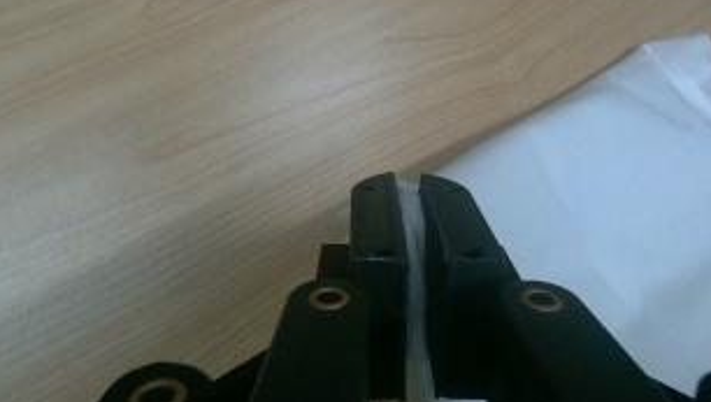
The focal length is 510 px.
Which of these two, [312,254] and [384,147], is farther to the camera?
[384,147]

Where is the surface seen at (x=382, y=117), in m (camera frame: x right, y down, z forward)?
(0.011, -0.035, 0.211)

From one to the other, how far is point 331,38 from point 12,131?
12.6 centimetres

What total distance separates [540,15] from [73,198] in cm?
23.4

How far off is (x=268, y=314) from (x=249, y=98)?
8.4cm

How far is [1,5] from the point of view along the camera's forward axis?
182mm

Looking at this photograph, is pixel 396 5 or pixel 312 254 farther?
pixel 396 5

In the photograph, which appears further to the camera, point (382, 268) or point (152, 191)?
point (152, 191)

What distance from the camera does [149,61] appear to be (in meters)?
0.191

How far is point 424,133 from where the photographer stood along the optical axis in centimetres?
21.4

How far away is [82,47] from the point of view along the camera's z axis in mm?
185

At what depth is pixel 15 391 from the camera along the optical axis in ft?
0.479

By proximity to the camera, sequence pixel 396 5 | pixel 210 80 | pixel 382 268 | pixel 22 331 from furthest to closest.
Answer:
pixel 396 5 → pixel 210 80 → pixel 22 331 → pixel 382 268

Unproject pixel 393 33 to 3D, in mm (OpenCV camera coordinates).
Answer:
(18, -77, 228)

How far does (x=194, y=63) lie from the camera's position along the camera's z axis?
0.642 feet

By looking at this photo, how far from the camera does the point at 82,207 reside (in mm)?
167

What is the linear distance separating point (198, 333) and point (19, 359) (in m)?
0.050

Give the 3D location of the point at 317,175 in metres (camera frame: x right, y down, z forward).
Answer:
(-0.015, -0.010, 0.194)

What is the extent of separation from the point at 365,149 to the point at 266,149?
0.040 m

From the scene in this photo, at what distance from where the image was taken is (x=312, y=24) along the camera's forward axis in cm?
21.8

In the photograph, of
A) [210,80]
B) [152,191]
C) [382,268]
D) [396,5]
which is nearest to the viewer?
[382,268]

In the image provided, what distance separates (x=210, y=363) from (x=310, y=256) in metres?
0.048

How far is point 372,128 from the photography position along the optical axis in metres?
0.208
